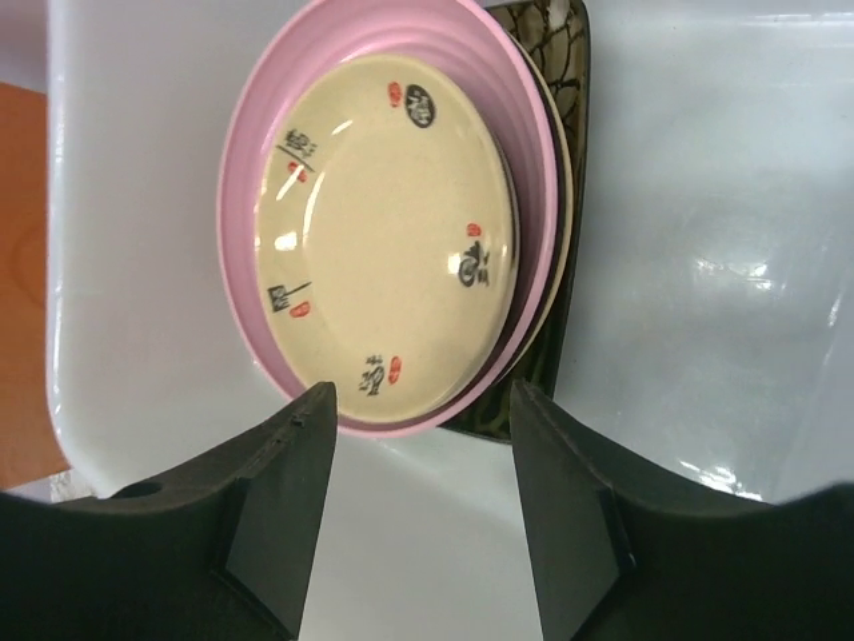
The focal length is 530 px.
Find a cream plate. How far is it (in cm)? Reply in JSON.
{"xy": [387, 259], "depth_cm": 22.9}
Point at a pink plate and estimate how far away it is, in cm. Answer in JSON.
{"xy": [451, 34], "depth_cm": 19.9}
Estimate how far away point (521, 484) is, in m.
0.13
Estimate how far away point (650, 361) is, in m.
0.22
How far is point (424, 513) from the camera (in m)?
0.28
